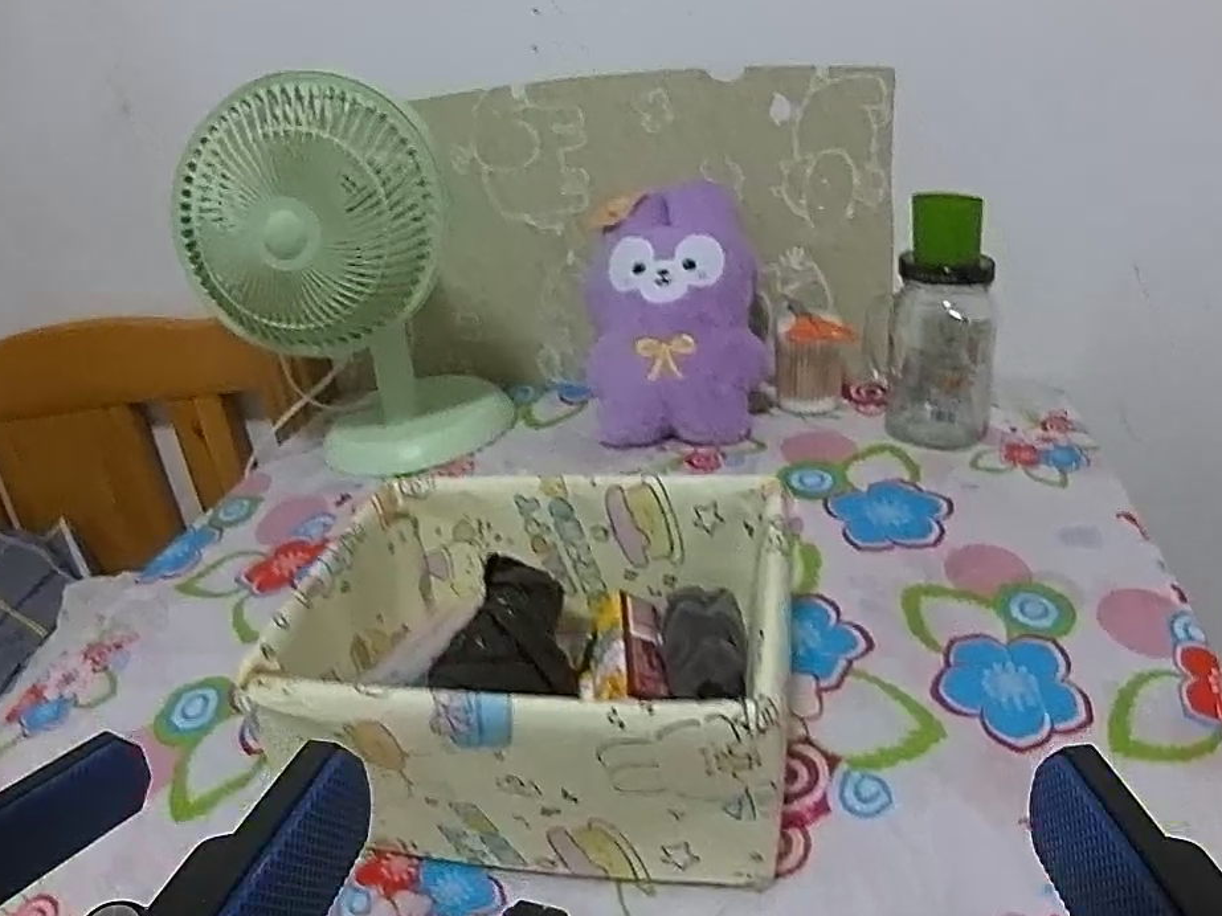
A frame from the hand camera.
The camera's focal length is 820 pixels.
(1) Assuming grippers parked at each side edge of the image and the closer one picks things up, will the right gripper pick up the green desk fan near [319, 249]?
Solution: No.
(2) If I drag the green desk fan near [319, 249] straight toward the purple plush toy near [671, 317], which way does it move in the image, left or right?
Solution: Right.
